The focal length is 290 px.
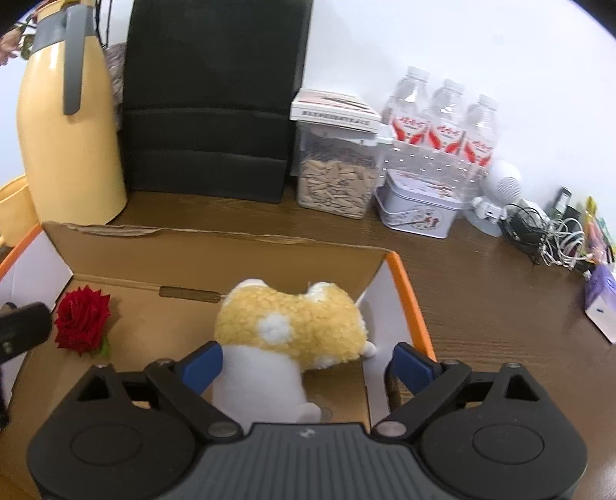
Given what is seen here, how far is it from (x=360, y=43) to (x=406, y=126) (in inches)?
5.93

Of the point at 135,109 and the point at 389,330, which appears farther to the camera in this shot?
the point at 135,109

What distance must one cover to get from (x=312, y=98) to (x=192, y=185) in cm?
20.3

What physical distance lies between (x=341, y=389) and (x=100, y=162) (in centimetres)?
35.4

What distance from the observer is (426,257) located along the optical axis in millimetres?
345

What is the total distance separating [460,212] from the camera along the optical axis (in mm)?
463

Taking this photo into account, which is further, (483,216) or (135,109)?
(483,216)

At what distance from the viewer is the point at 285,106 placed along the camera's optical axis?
0.30 meters

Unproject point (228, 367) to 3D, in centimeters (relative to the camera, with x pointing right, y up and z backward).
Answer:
(-4.4, -5.0, -14.9)

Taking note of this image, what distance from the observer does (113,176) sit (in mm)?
287

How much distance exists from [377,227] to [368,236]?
30 mm

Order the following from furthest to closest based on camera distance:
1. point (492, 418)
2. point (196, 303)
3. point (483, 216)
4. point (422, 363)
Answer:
1. point (483, 216)
2. point (196, 303)
3. point (422, 363)
4. point (492, 418)

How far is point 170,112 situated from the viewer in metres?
0.30

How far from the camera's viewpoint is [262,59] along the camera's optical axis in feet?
0.84

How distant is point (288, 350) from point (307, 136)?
26.4 cm

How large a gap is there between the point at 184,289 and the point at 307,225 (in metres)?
0.18

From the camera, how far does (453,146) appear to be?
1.198 feet

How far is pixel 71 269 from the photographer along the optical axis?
0.22m

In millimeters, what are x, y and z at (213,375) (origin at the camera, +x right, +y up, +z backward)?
(-44, -44, -120)

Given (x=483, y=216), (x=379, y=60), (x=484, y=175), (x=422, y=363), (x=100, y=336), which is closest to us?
(x=422, y=363)

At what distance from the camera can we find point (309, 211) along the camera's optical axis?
1.246 ft

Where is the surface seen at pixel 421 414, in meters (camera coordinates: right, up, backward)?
(0.028, -0.034, -0.061)

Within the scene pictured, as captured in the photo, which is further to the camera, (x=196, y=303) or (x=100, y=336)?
(x=196, y=303)
